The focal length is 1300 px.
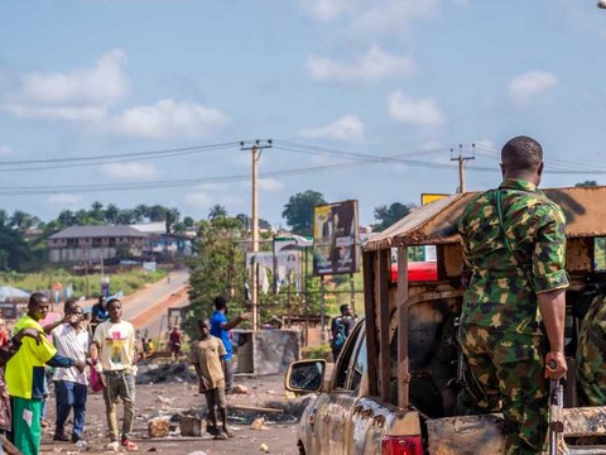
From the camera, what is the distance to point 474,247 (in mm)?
5312

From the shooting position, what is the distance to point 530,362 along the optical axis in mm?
5109

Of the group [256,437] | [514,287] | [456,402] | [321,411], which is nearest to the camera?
[514,287]

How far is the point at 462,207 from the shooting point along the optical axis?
574 cm

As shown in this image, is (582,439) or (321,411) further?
(321,411)

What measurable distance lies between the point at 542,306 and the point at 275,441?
10684 mm

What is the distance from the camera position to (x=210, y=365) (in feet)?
51.9

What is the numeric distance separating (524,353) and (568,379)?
981 millimetres

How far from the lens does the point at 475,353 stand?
17.4 feet

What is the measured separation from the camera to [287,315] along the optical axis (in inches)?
1767

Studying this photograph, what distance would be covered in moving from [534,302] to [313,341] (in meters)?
40.9

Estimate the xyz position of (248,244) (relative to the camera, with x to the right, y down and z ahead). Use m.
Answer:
(-2.18, 0.68, 51.69)

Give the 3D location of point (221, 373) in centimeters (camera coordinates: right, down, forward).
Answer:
(-100, 179, 1598)

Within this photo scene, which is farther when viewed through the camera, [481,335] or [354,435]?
[354,435]

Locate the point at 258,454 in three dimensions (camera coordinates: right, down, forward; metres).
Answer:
(-0.48, 2.45, 14.08)

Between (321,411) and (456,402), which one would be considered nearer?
(456,402)

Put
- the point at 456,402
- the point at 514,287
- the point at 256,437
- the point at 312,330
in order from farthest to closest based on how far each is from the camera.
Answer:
the point at 312,330 > the point at 256,437 > the point at 456,402 > the point at 514,287

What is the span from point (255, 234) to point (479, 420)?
43.8 m

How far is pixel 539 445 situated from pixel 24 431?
6.54 m

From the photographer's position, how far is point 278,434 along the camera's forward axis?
16.3 metres

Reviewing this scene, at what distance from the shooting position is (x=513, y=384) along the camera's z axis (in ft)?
16.9

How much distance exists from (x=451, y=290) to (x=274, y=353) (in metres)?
22.4

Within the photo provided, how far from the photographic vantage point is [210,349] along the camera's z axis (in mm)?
15923
